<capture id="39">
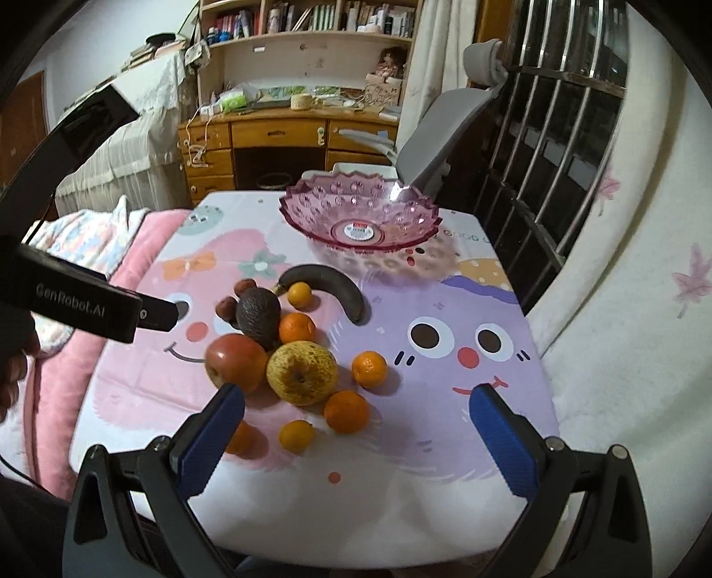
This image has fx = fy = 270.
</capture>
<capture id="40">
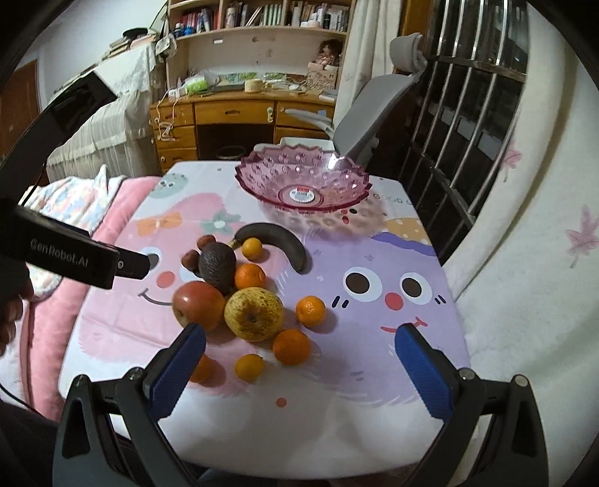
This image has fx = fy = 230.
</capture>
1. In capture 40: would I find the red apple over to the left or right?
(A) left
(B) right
A
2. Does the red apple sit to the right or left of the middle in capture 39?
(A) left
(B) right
A
